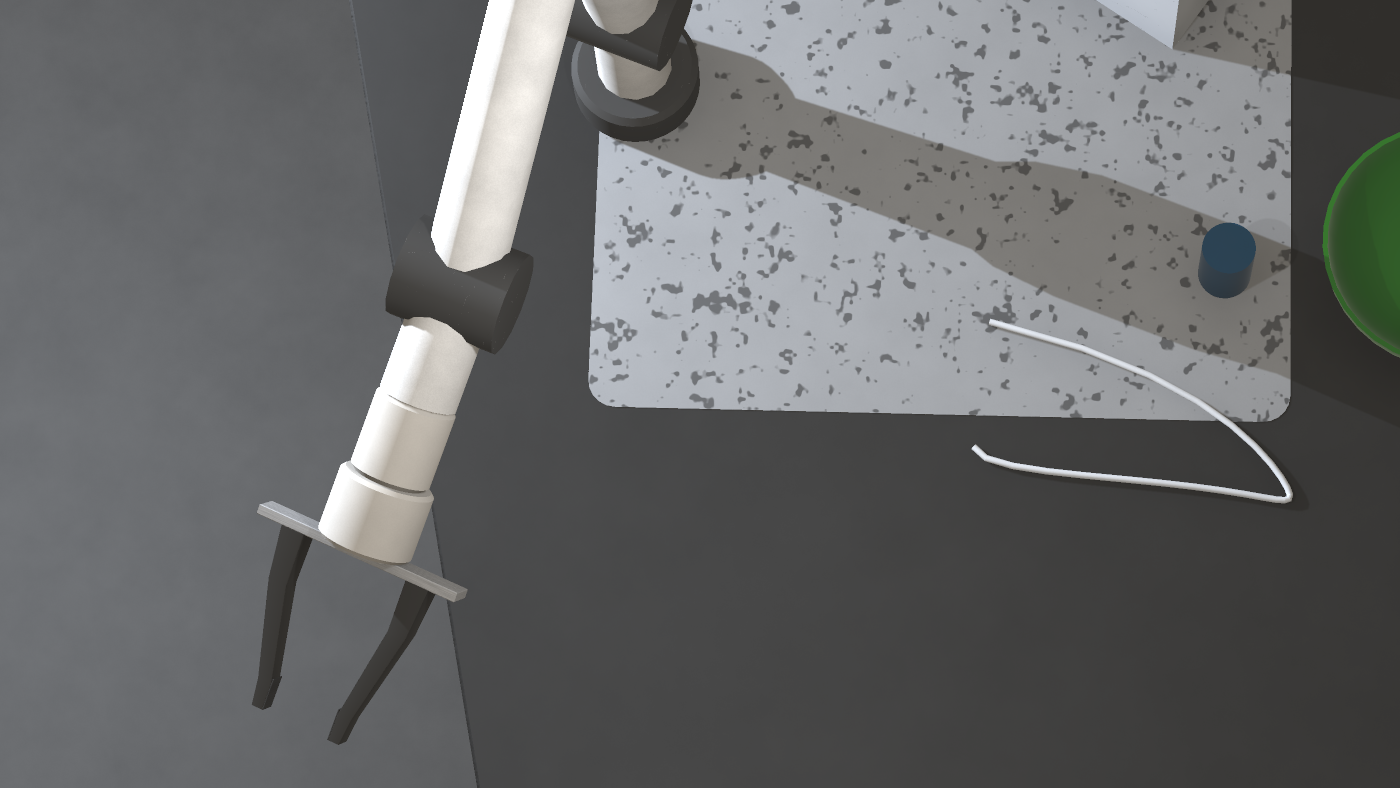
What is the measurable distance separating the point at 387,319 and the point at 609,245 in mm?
980

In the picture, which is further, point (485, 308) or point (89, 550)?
point (89, 550)

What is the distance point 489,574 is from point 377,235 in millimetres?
1076

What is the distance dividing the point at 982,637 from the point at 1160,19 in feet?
1.32

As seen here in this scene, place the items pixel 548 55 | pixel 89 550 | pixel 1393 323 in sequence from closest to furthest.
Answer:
pixel 548 55
pixel 1393 323
pixel 89 550

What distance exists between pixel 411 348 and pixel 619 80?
1.087 feet

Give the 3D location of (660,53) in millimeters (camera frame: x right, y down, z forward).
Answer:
(-24, -203, 3137)

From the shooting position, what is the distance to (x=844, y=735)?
124.20 inches

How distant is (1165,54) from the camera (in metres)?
3.28

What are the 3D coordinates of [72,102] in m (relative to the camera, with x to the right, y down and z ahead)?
(-0.509, -0.237, 4.278)

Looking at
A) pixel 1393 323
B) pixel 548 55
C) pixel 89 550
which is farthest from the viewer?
pixel 89 550

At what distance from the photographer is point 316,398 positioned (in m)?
4.20

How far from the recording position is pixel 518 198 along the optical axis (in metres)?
2.92

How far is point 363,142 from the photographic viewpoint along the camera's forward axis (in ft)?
13.97

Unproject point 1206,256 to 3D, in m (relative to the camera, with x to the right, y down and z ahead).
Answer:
(0.306, -0.083, 3.186)

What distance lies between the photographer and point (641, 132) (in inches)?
128.04

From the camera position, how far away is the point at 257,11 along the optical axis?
4.30 m

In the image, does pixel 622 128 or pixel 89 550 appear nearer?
pixel 622 128

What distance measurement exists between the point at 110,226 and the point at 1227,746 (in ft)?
4.59

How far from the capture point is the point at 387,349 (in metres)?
4.21

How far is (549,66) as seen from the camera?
2886mm

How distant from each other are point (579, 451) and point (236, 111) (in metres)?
1.13

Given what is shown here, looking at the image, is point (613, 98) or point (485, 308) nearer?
point (485, 308)
